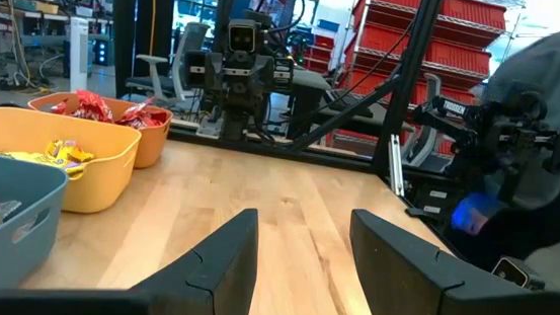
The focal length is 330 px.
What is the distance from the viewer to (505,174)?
754mm

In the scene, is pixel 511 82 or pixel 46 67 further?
pixel 46 67

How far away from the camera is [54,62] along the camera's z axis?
166.06 inches

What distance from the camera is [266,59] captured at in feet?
1.840

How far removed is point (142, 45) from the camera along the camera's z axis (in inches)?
131.02

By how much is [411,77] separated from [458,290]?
0.777 metres

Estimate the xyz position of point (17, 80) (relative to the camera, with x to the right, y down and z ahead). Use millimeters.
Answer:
(-2967, -869, 3695)

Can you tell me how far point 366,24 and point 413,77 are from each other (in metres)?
2.018

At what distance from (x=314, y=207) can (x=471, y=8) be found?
8.997 ft

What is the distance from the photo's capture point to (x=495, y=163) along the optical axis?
77.8cm

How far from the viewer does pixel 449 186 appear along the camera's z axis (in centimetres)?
85.8

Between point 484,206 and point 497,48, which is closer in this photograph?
point 484,206

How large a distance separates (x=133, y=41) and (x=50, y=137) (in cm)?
325.6

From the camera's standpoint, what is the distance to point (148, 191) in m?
0.489

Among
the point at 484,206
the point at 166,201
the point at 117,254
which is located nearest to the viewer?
the point at 117,254

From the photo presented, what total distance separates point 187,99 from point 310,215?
2679 millimetres

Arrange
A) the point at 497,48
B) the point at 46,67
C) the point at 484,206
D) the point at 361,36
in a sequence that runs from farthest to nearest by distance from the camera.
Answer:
the point at 46,67, the point at 497,48, the point at 361,36, the point at 484,206

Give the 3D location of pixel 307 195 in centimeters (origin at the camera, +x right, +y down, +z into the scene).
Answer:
(5.0, 7.1, 59.9)

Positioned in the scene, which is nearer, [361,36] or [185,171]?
[185,171]

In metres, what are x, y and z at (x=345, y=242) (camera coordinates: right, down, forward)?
(0.096, 0.124, 0.473)

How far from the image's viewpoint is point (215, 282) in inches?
2.40

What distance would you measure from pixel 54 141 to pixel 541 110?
91.5 cm

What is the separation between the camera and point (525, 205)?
2.560 feet
